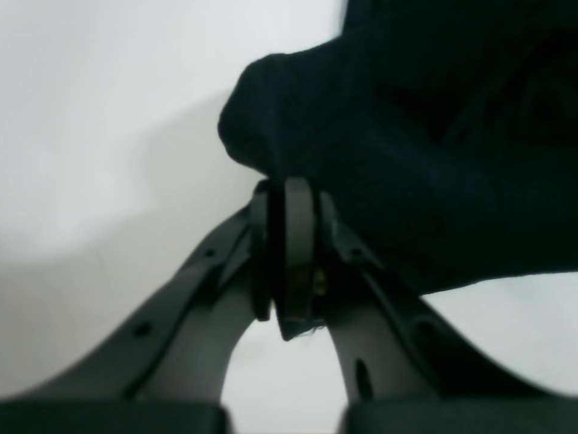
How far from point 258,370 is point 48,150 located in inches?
7.92

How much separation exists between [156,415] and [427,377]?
0.041 metres

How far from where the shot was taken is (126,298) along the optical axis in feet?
0.694

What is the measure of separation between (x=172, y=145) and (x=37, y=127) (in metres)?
0.110

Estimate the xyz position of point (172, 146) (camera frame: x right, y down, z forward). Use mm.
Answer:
(-69, -42, 195)

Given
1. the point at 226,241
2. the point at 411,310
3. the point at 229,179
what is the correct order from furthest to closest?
the point at 229,179 > the point at 226,241 > the point at 411,310

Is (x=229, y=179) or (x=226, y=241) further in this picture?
(x=229, y=179)

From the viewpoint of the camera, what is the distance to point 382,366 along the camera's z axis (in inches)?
2.69

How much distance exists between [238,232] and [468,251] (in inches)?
4.59

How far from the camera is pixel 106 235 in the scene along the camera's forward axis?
0.699 feet

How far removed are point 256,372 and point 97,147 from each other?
171 mm

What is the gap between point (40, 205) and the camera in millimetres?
227

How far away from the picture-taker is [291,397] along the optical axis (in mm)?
182

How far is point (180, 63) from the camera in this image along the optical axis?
0.622 ft

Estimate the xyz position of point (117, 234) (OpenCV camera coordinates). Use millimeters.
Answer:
(-110, 11, 210)

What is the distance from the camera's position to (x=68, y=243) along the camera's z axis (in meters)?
0.223

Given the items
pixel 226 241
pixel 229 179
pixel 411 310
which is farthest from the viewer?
pixel 229 179

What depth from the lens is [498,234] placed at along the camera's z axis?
0.152 meters

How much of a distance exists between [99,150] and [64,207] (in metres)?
0.049

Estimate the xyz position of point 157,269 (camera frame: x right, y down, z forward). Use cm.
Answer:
(-8.2, 3.3, 20.4)

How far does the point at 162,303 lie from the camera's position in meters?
0.068

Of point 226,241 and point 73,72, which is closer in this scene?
point 226,241
